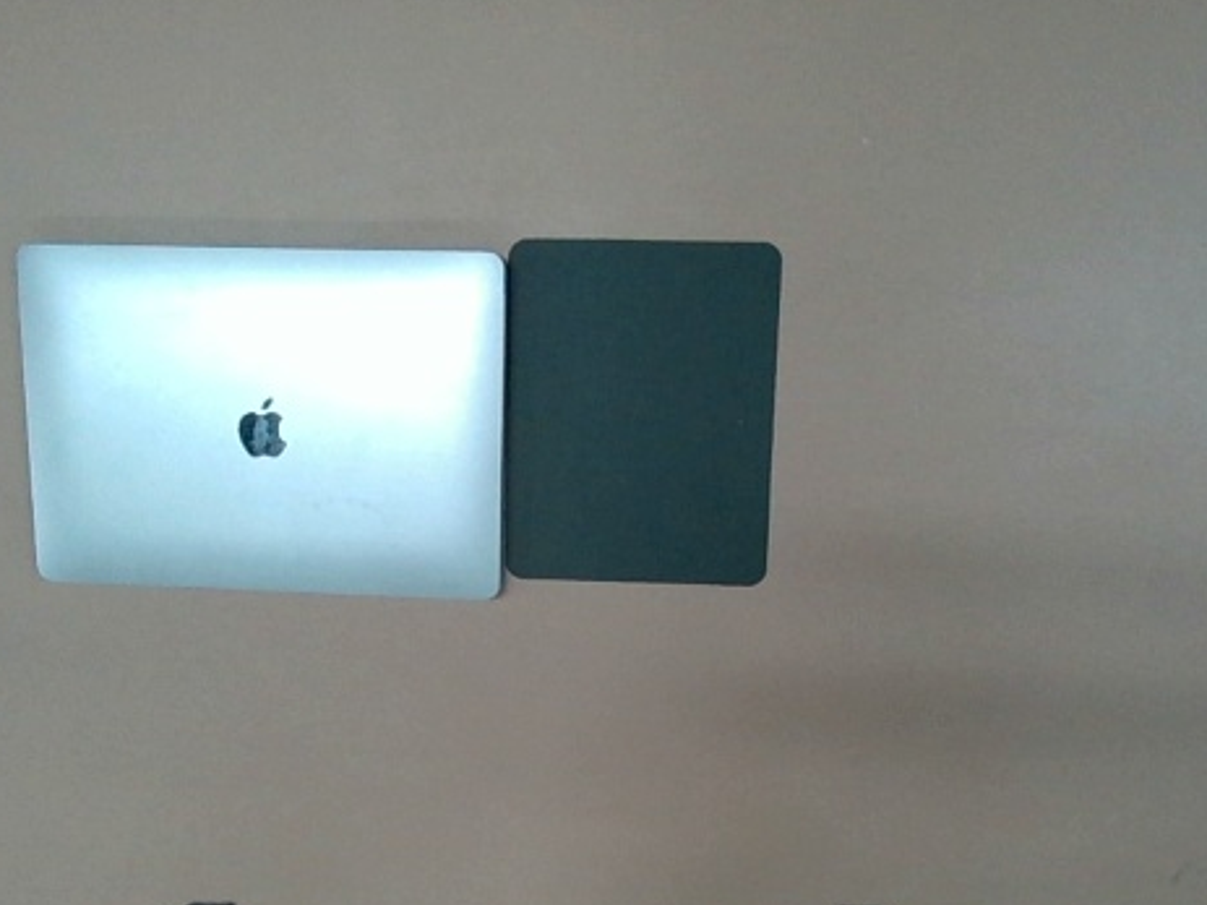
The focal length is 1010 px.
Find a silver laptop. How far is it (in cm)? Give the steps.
Pixel: (275, 421)
Opposite edges: (29, 418), (501, 425)
Size in pixels = √((501 - 29)² + (425 - 418)²) = 472 px
True size ≈ 30.2 cm
Distance = focal length · true size / size in pixels = 1010 · 30.2 / 472 = 64.6 cm
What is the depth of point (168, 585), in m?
0.652
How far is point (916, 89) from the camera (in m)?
0.585
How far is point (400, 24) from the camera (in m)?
0.594
